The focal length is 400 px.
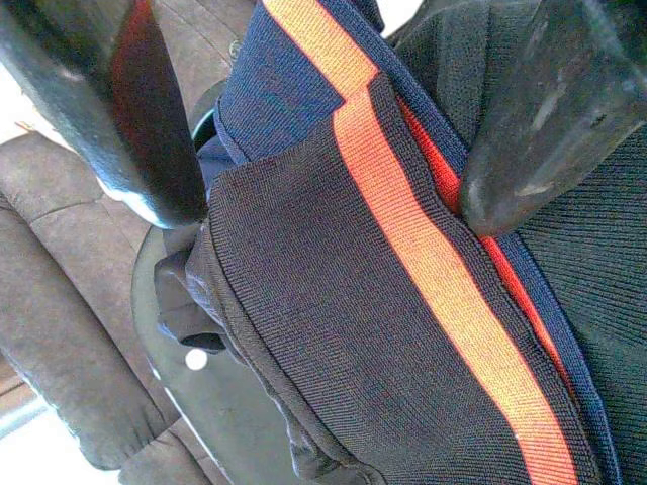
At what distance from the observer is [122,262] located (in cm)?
94.0

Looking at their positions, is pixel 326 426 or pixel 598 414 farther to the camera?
pixel 326 426

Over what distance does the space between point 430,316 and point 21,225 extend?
1.16m

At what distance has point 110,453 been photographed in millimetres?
894

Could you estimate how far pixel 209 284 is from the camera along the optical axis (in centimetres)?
12.4

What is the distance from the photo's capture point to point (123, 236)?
0.95 meters

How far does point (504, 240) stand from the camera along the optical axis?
0.09 meters

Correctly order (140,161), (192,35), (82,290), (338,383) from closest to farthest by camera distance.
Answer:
(140,161), (338,383), (192,35), (82,290)

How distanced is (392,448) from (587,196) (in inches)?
3.51

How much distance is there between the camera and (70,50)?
0.05m

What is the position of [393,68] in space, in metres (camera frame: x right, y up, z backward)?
(0.017, 0.042, -0.095)

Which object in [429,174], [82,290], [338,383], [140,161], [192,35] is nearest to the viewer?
[140,161]

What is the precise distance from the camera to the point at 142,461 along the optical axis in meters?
0.88

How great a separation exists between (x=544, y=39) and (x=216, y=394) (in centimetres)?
39.5

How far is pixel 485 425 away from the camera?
107 mm

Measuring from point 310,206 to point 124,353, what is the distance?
97.4 centimetres

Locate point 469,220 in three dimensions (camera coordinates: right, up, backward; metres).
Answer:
(0.034, 0.006, -0.092)

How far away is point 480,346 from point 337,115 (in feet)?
0.23

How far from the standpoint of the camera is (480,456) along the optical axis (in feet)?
0.36

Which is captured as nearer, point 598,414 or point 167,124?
point 167,124

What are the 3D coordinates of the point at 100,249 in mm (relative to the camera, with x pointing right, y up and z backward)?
(-525, -7, -945)

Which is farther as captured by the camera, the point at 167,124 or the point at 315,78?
the point at 315,78

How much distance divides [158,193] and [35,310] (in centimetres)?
106.5
